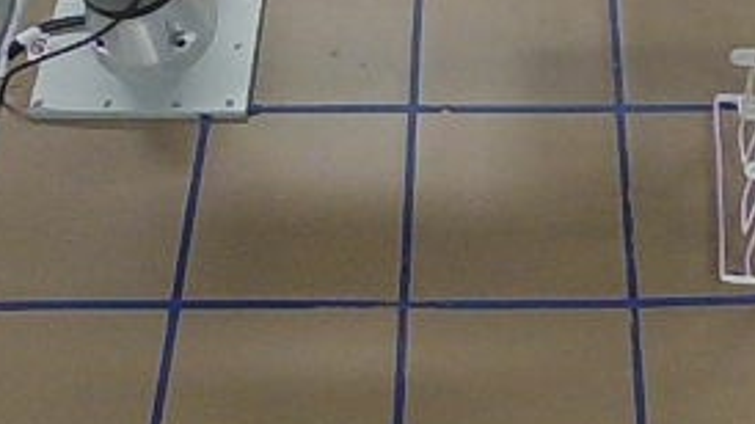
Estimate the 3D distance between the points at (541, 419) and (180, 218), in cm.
45.0
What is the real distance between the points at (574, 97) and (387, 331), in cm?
35.1
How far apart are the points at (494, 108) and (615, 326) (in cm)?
29.4
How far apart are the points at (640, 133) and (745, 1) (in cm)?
23.7
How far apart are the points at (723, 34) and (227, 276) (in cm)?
64.0
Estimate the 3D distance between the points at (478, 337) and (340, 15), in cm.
45.2
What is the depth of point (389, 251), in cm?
108.8
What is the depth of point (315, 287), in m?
1.070
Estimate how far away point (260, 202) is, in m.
1.123
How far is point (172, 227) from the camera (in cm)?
111.0
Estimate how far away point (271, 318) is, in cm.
105.5
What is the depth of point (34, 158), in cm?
114.9
